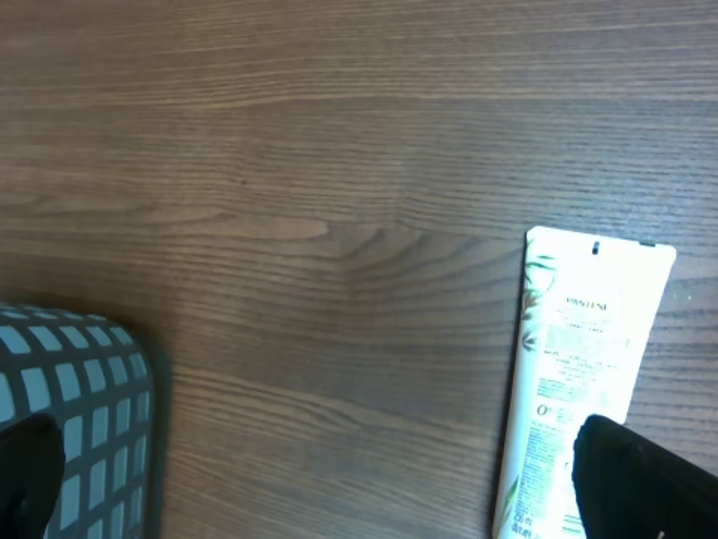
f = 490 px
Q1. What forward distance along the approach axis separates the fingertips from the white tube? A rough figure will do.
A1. 7 in

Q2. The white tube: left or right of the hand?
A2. Right

